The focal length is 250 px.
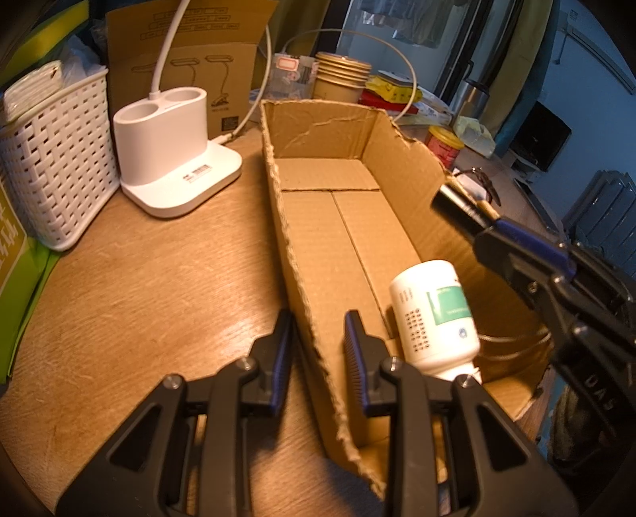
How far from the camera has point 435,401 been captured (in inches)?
2.53

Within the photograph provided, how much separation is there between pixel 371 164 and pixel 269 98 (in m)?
0.14

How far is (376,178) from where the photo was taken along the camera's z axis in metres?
0.23

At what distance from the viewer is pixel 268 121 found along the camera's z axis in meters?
0.19

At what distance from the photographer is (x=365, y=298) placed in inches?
6.21

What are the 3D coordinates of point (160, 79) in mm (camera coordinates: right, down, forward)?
(-148, -169, 148)

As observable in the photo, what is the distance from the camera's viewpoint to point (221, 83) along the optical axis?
19.3 centimetres

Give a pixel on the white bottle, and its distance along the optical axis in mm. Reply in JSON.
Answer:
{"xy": [435, 314], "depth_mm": 108}

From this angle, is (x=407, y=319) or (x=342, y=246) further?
(x=342, y=246)

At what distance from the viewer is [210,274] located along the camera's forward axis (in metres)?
0.14

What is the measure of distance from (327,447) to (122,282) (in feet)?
0.51

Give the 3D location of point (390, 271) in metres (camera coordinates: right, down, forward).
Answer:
(0.053, 0.010, 0.174)

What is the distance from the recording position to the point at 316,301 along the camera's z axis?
0.491ft

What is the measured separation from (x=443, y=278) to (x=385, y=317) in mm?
50

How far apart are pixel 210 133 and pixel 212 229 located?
0.472 ft

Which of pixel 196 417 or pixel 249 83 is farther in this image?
pixel 249 83

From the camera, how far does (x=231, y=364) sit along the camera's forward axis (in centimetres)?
7.5
